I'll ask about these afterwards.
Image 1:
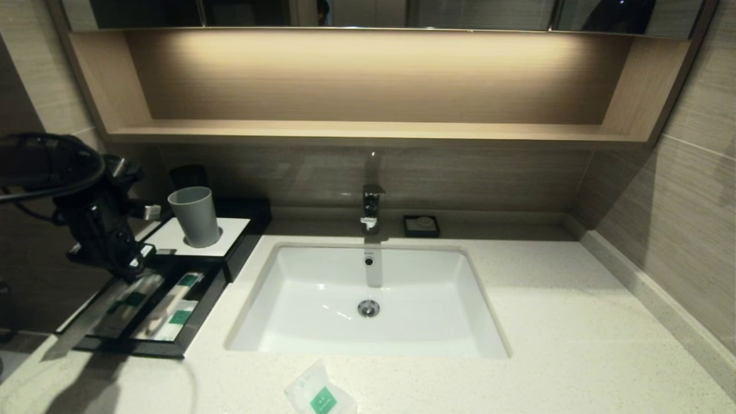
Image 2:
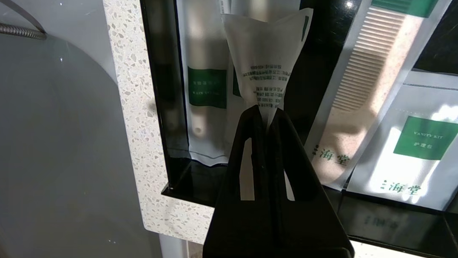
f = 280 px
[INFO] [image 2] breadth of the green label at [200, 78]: 0.027 meters
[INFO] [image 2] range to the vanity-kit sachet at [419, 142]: 0.170 meters
